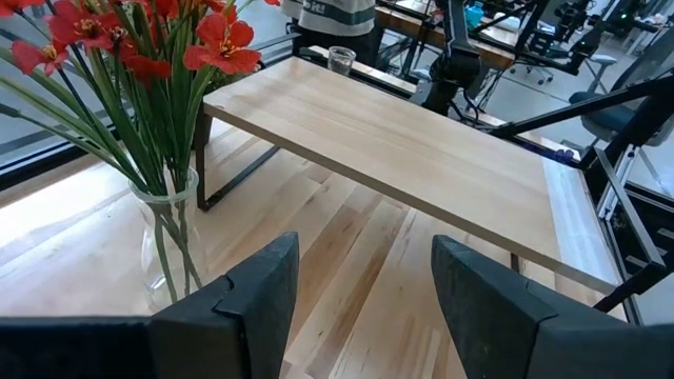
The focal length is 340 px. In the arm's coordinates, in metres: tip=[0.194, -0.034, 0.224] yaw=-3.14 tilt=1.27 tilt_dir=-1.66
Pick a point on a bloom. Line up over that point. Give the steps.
Bloom: at (225, 37)
Spot straight below the gripper: below the picture
Offset right in the picture ≈ -0.075 m
Offset up in the picture ≈ 0.105 m
Picture right, in the arm's axes = (cos(yaw), sin(yaw)) = (cos(-3.14), sin(-3.14)) = (-1.000, -0.002)
Picture up, in the arm's axes = (-sin(yaw), cos(yaw)) = (0.002, -1.000)
Move = offset right × picture right + offset up × picture up = -0.075 × (-1.000, -0.002) + 0.105 × (0.002, -1.000) = (0.075, -0.105) m
Target = tip + move = (0.194, -0.034) + (0.075, -0.105) = (0.269, -0.139) m
Distance to move = √(0.075² + (-0.105)²) = 0.129 m
Lined up before the move (within 0.02 m)? 0.129 ≥ 0.02, so no
